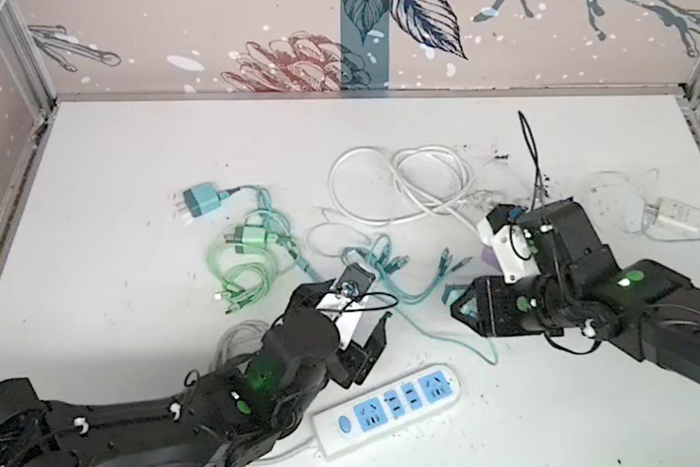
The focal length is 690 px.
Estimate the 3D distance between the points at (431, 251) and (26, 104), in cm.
78.7
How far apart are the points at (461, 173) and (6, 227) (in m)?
0.753
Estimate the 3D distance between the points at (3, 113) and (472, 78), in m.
0.829
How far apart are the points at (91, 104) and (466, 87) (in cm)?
69.8
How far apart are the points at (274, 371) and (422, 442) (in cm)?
31.0
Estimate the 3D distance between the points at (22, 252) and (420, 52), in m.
0.744
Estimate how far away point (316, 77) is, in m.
1.270
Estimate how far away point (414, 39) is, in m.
1.223
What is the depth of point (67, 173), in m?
1.154
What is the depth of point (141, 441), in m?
0.521
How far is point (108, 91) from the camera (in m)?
1.288
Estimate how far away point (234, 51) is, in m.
1.232
